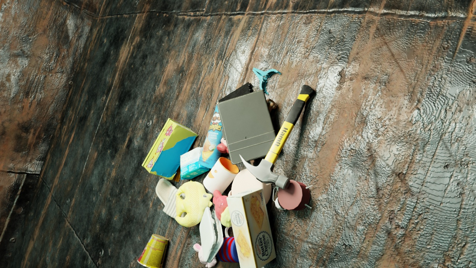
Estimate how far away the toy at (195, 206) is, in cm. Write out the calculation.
Endpoints: (190, 180), (190, 227)
Actual span ≈ 16.8 cm
Apparent span = 227 − 180 = 47 px
Focal length ≈ 340 px
Distance from the camera = focal length × actual span ÷ apparent span = 340 × 16.8 ÷ 47 = 121.5 cm
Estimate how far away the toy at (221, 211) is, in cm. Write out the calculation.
Endpoints: (218, 190), (223, 225)
Actual span ≈ 11.5 cm
Apparent span = √((223 − 218)² + (225 − 190)²) = 35 px
Distance from the camera = focal length × actual span ÷ apparent span = 340 × 11.5 ÷ 35 = 111.7 cm
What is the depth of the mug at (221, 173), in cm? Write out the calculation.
Endpoints: (230, 160), (208, 191)
Actual span ≈ 12.9 cm
Apparent span = √((230 − 208)² + (191 − 160)²) = 38 px
Distance from the camera = focal length × actual span ÷ apparent span = 340 × 12.9 ÷ 38 = 115.4 cm
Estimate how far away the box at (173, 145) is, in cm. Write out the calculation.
Endpoints: (183, 125), (155, 175)
Actual span ≈ 22.6 cm
Apparent span = √((183 − 155)² + (175 − 125)²) = 57 px
Distance from the camera = focal length × actual span ÷ apparent span = 340 × 22.6 ÷ 57 = 134.8 cm
